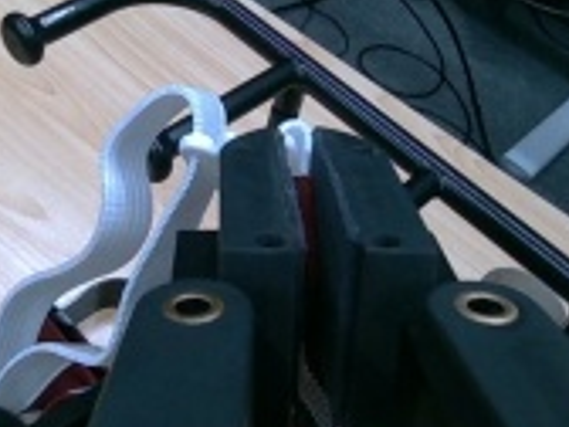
Q1. What distance separates the spot at column 513, row 306 from the camera?
A1. 0.074m

Q2. From the camera's point of view, which is nearer: the spot at column 360, row 313 or the spot at column 530, row 157?
A2. the spot at column 360, row 313

Q3. Quick one: depth of the spot at column 567, row 188?
A3. 1.469m

Q4. The spot at column 350, row 160 nearer to the lens than the spot at column 526, row 22?
A4. yes

Q5. Tell me the distance from the viewpoint to the spot at column 49, row 137.
A5. 0.396m

Q6. Estimate the distance that separates the spot at column 360, row 313 and the spot at column 530, row 157.
A6. 1.465m

